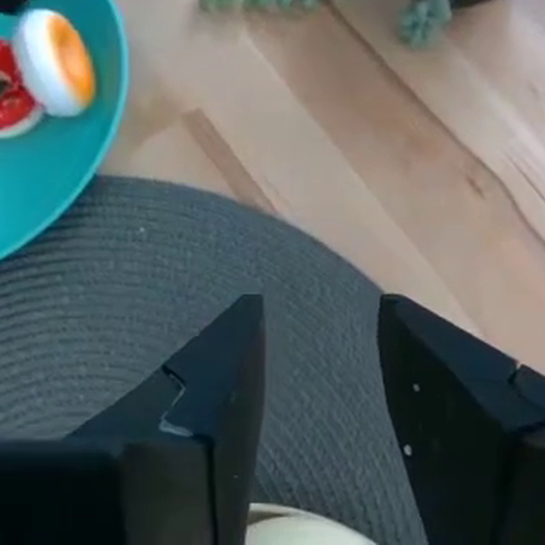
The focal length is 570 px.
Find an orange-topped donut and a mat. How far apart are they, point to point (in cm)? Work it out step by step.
Orange-topped donut: at (58, 58), depth: about 25.0 cm
Mat: at (75, 336), depth: about 25.6 cm
Offset in the image plane: about 12.5 cm
Depth offset = 25.6 - 25.0 = 0.6 cm
Distance = sqrt(offset in the image plane^2 + depth offset^2) = sqrt(12.5^2 + 0.6^2) = 12.5 cm
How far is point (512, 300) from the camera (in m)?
0.269
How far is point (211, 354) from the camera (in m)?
0.078
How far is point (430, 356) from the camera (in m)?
0.083
